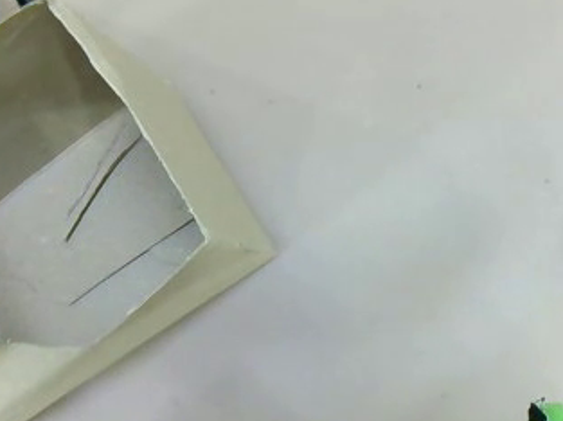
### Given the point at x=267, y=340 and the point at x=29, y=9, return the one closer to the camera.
the point at x=29, y=9

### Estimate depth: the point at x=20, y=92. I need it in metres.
approximately 0.21 m

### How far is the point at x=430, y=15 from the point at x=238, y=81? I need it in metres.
approximately 0.08 m

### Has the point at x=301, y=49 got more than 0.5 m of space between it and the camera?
nope

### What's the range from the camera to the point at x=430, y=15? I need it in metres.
approximately 0.24 m

